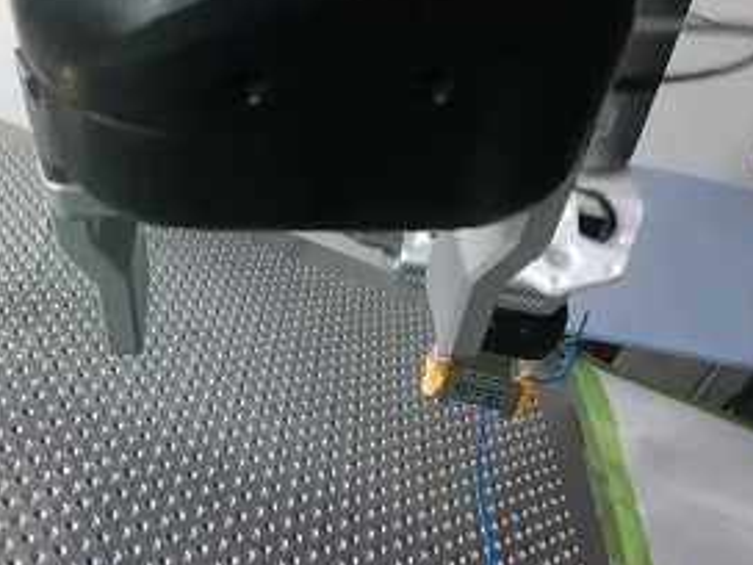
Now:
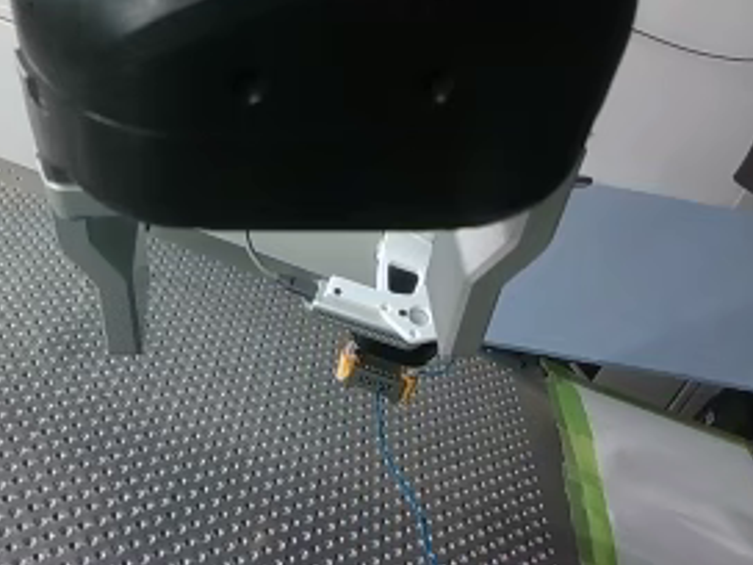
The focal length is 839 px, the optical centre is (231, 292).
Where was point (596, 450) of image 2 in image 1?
[621, 437]
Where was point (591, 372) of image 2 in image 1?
[611, 354]
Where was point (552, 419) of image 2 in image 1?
[570, 403]
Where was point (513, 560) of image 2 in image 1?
[533, 559]
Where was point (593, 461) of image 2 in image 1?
[618, 449]
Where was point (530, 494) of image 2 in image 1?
[549, 483]
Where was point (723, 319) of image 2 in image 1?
out of view
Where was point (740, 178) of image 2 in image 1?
out of view
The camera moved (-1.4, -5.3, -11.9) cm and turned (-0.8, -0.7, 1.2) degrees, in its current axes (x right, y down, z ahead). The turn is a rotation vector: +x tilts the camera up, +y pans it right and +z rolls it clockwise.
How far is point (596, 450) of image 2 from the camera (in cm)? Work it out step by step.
In image 1: (621, 437)
Lens distortion: small
With the camera's turn undone = (621, 437) rotated by (0.8, 0.7, -1.2) degrees = (635, 417)
Disparity in x = 635 - 596 = 39 px
Pixels from centre = 635 - 231 = 404 px
Depth = (focal length * move right - pixels from centre * move ahead) / disparity = (839 * (-1.4) - 404 * (-11.9)) / 39 = (-1174.6 - (-4807.6)) / 39 = 3633 / 39 = 93.2 cm
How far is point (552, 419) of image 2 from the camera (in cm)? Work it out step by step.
In image 1: (570, 403)
Lens distortion: small
With the camera's turn undone = (570, 403) rotated by (0.8, 0.7, -1.2) degrees = (584, 384)
Disparity in y = 384 - 419 = -35 px
Pixels from centre = 384 - 292 = 92 px
Depth = (focal length * move down - pixels from centre * move ahead) / disparity = (839 * (-5.3) - 92 * (-11.9)) / (-35) = (-4446.7 - (-1094.8)) / (-35) = -3351.9 / (-35) = 95.8 cm
